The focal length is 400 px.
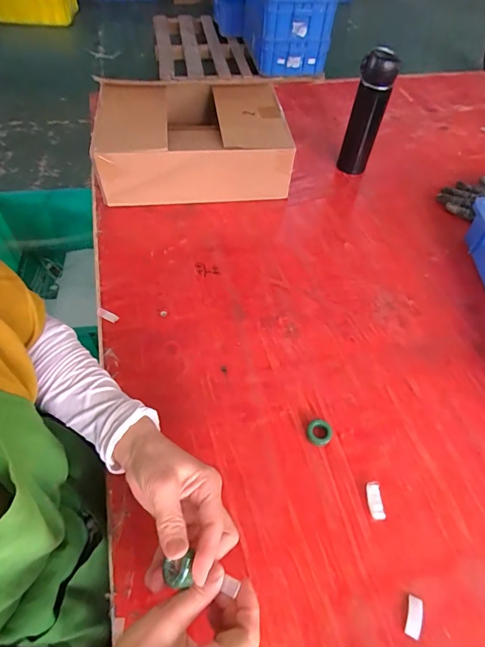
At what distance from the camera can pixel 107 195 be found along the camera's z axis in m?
0.71

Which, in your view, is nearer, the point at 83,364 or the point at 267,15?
the point at 83,364

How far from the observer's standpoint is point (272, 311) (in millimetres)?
610

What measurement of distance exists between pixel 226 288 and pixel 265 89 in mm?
421

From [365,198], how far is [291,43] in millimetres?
1877

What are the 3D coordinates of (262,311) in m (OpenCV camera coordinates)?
(0.030, -0.019, 0.608)

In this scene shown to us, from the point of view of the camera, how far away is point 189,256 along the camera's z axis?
0.66 meters

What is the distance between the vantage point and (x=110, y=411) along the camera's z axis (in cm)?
39.6

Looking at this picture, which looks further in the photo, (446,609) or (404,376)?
(404,376)

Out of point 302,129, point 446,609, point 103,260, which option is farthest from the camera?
point 302,129

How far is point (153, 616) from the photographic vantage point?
0.30 meters

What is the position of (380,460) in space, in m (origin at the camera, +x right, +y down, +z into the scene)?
(0.169, 0.167, 0.486)

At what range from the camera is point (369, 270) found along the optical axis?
0.67m

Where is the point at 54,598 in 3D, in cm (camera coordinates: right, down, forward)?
(-19.3, 28.2, 40.7)

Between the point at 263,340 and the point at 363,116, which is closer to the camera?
the point at 263,340

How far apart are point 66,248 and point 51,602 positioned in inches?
41.77

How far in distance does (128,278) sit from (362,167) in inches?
20.59

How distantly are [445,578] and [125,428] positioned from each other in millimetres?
369

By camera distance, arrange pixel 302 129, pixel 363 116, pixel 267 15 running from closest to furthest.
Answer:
pixel 363 116 → pixel 302 129 → pixel 267 15

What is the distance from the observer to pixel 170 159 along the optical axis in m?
0.67

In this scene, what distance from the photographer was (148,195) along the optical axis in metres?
0.72

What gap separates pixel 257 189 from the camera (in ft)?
2.39

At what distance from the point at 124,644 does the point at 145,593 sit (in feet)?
0.38
